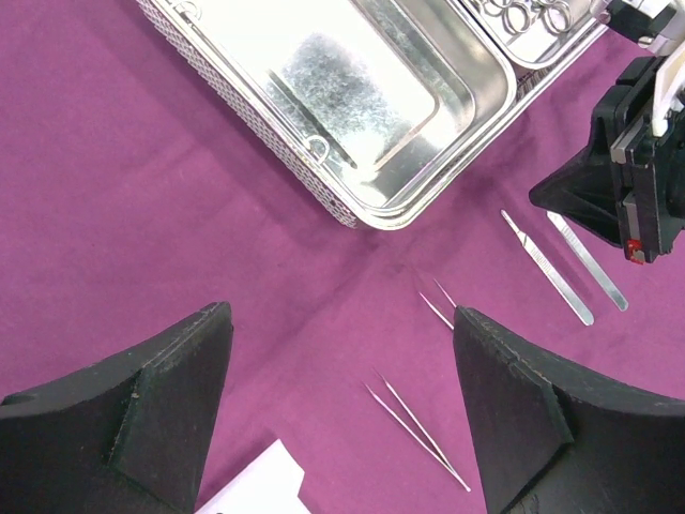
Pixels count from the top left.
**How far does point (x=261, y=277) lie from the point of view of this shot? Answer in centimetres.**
I'd say 33.1 cm.

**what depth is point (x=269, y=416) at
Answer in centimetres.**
Maybe 32.4 cm.

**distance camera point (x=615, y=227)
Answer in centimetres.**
Looks like 28.7 cm.

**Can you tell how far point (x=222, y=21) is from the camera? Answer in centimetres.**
Somewhere near 33.6 cm.

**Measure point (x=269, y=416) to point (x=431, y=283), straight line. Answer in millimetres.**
Approximately 155 mm.

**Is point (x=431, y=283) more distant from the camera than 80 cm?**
No.

